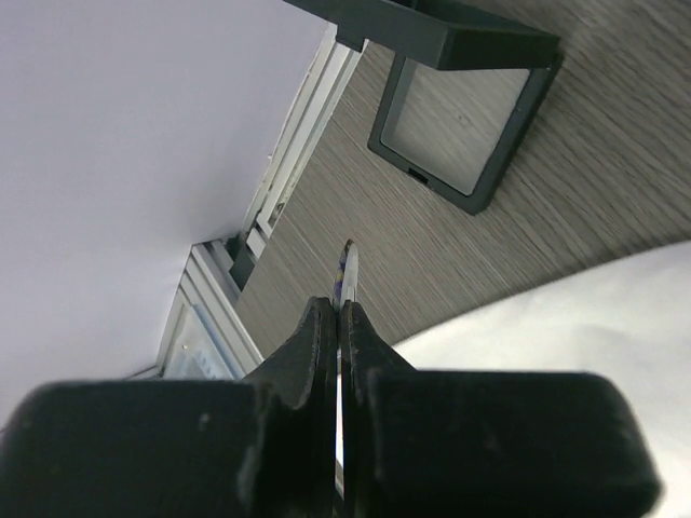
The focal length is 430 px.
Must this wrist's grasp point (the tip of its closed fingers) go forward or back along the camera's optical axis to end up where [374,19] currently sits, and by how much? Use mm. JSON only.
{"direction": "back", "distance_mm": 33}

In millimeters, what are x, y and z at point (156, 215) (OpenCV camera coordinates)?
(-157, -38, 347)

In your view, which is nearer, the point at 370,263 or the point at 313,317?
the point at 313,317

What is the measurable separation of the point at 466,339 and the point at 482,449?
0.615ft

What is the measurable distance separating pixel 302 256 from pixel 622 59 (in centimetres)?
20.9

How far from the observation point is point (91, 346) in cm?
46.2

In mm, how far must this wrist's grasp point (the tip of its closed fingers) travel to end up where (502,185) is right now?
94

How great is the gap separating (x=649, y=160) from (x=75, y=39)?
0.834 feet

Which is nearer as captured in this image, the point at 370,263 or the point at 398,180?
the point at 398,180

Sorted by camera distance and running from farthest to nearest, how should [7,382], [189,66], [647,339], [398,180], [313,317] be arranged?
[7,382]
[189,66]
[398,180]
[647,339]
[313,317]

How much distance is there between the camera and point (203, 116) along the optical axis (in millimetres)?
289

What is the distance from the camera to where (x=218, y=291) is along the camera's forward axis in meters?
0.40

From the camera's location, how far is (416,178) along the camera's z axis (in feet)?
0.66

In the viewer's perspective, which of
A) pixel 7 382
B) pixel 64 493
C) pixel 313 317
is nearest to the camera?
pixel 64 493

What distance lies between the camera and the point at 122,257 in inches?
14.43

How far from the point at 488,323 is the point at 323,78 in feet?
0.61

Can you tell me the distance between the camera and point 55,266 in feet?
1.07

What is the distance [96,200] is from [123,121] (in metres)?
0.07

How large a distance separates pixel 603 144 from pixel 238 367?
36.0 cm

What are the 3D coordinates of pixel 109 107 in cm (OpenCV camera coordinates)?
(-13.7, -8.9, 24.3)

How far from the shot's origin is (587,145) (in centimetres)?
15.6

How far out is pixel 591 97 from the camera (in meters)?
0.15

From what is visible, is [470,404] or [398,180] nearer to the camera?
[470,404]

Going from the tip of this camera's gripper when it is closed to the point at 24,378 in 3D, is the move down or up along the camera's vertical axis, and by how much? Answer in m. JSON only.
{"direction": "down", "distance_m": 0.102}

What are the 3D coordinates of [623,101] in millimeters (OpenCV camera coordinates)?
(96, -55, 145)

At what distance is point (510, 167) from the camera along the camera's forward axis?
179 millimetres

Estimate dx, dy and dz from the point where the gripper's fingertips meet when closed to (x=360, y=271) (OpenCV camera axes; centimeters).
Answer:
(1.2, -1.2, 11.2)
